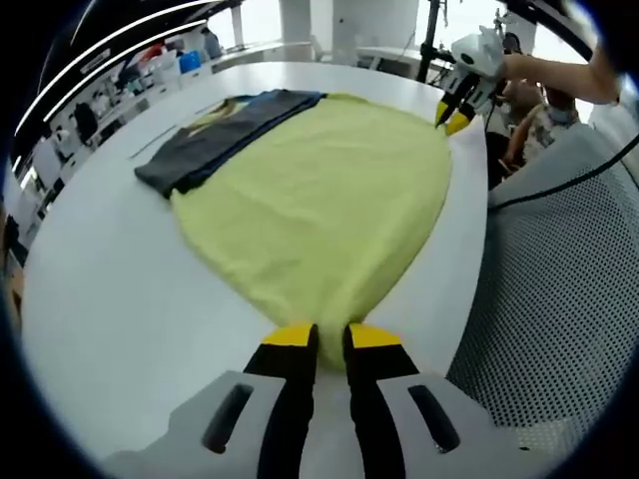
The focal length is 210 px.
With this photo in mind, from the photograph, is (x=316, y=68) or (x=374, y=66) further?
(x=374, y=66)

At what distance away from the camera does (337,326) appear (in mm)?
116

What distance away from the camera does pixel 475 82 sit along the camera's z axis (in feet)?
0.669

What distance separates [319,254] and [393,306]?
2.50 inches

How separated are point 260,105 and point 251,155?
0.569 ft

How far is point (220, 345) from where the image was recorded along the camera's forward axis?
4.38 inches

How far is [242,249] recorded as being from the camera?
0.498 ft

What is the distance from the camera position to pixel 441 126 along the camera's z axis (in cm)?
28.1

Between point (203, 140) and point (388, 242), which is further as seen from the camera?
point (203, 140)

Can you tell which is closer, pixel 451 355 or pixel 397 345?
pixel 397 345

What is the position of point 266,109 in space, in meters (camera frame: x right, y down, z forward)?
(-0.107, -0.215, 0.305)

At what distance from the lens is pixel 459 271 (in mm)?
144

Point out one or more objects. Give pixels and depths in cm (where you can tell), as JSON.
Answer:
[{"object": "white round table", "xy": [110, 299]}, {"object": "pale yellow garment", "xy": [319, 200], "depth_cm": 18.2}, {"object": "folded dark garments", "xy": [215, 140], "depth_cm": 25.0}]

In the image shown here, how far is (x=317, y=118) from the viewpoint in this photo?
282mm

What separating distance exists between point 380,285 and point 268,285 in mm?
76

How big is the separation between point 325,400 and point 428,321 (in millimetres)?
83

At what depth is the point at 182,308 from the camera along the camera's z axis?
12.3 centimetres

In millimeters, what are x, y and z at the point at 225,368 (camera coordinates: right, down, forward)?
(-66, 85, 103)
